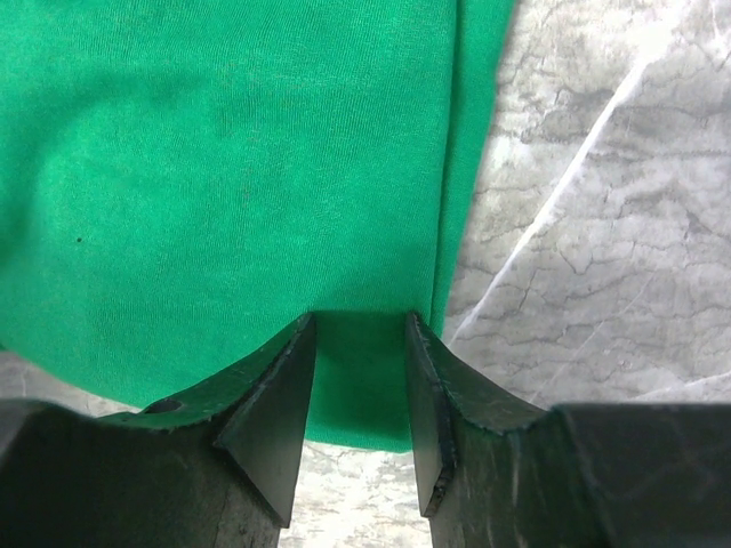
The side offset from the fingertips to the green cloth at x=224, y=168 works out to 0.043 m to the left.
Looking down the gripper's axis, the fingertips are behind the green cloth by 0.036 m.
